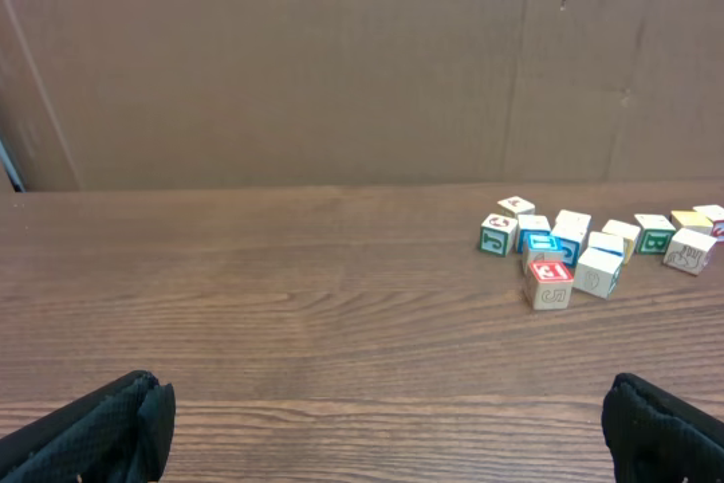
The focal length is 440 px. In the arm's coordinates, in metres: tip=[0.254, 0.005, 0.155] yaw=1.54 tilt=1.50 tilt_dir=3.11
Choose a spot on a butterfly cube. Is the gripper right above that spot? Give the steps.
Butterfly cube: at (550, 277)
Going straight down, the gripper lands: below the picture
Gap right in the picture ≈ 0.144 m
Gap up in the picture ≈ 0.230 m
Picture right, in the arm's axes = (cos(yaw), sin(yaw)) = (cos(1.54), sin(1.54)) = (0.031, 1.000)
Picture up, in the arm's axes = (-sin(yaw), cos(yaw)) = (-1.000, 0.031)
Move = gap right · picture right + gap up · picture up = 0.144 · (0.031, 1.000) + 0.230 · (-1.000, 0.031) = (-0.226, 0.151) m
Target = tip + move = (0.254, 0.005) + (-0.226, 0.151) = (0.028, 0.156) m
Length of the move = √((-0.226)² + 0.151²) = 0.272 m
Lined up (within 0.02 m)? 0.272 ≥ 0.02, so no
